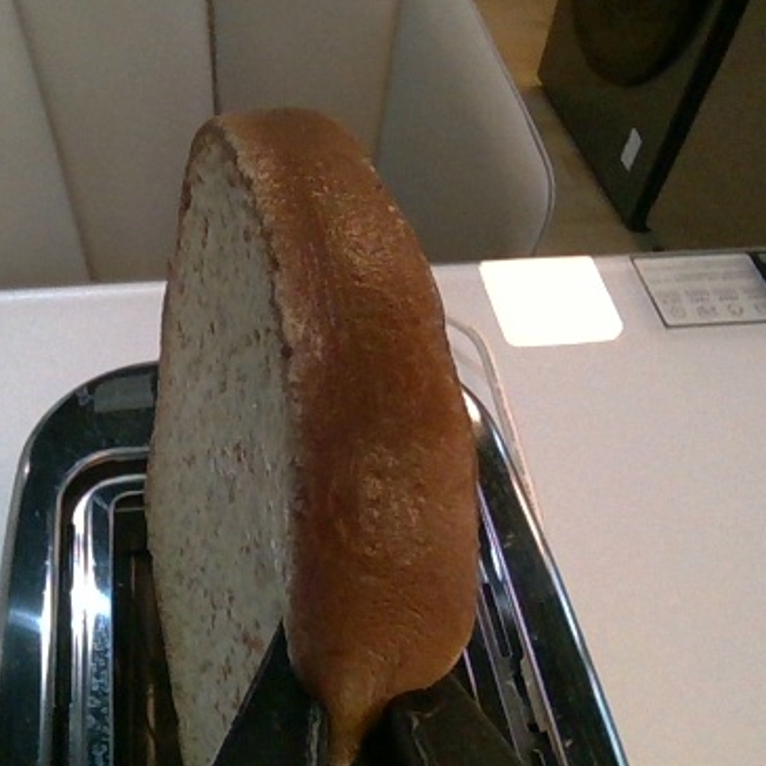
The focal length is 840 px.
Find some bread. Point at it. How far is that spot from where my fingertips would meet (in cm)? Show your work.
Where the fingertips would meet: at (340, 627), depth ≈ 10.0 cm
Bread: at (309, 494), depth ≈ 7.7 cm
Ahead = object depth - fingertip depth = 7.7 - 10.0 = -2.3 cm
Right of the fingertips ≈ -0.5 cm
Down from the fingertips ≈ -1.7 cm
Distance = sqrt(ahead^2 + right^2 + down^2) = sqrt((-2.3)^2 + (-0.5)^2 + (-1.7)^2) = 2.9 cm
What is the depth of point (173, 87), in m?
0.65
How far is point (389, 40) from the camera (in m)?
0.64
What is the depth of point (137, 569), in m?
0.23
